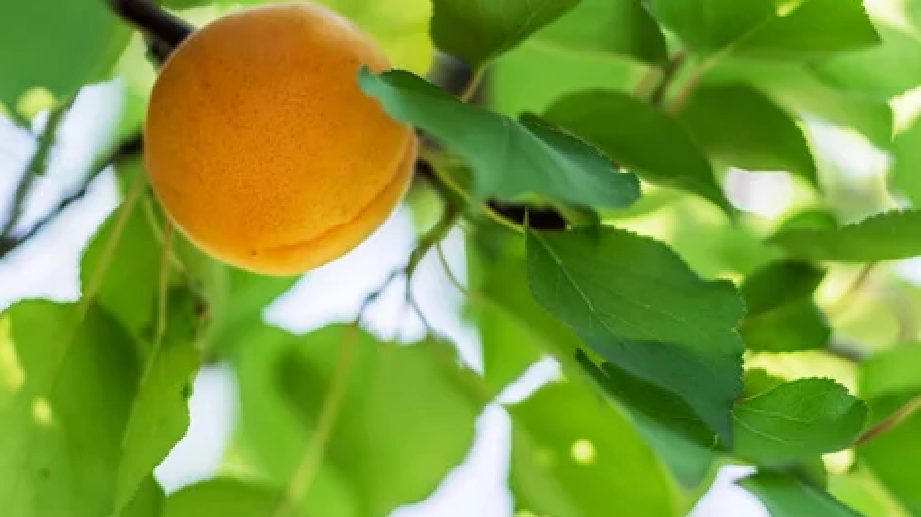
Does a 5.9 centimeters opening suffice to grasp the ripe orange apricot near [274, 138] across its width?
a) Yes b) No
a
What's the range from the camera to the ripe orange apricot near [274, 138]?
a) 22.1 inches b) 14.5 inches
b
